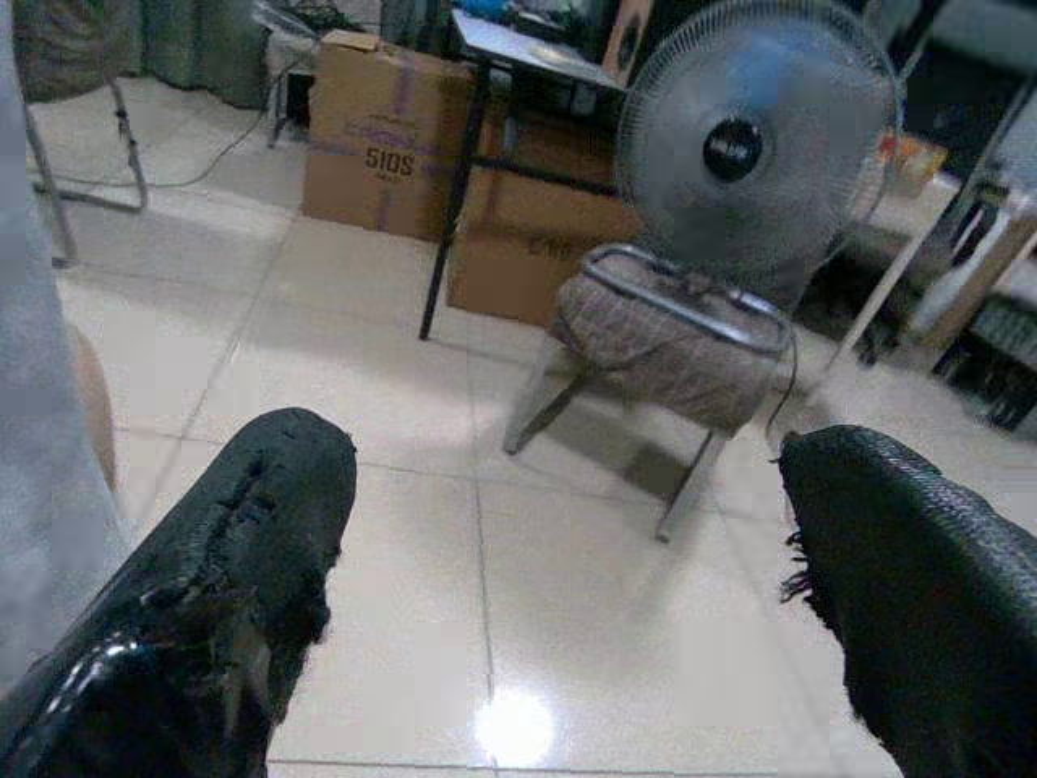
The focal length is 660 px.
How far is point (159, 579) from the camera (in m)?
0.061
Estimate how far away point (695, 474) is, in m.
1.154
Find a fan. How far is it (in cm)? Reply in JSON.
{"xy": [738, 156], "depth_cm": 102.3}
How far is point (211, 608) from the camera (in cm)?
6.1
